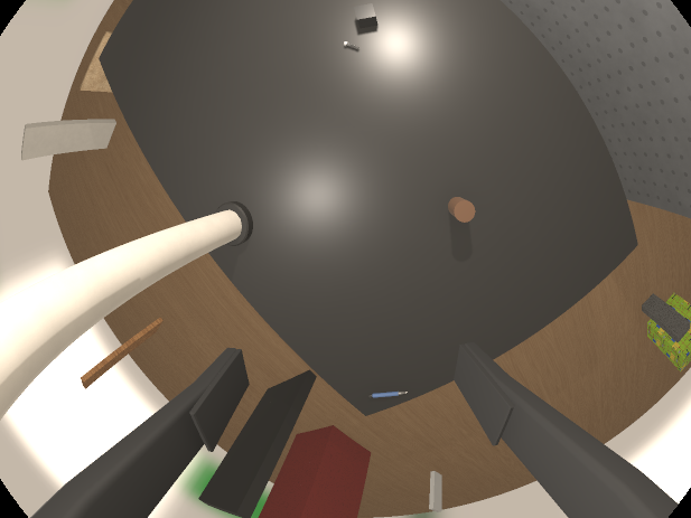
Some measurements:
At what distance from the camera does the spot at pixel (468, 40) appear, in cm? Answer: 28.4
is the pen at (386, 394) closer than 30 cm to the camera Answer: no
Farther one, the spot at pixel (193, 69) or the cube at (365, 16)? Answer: spot at pixel (193, 69)
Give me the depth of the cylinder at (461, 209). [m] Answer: 0.340
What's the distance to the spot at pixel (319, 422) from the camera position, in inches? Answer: 83.3
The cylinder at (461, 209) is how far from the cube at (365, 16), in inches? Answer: 13.9
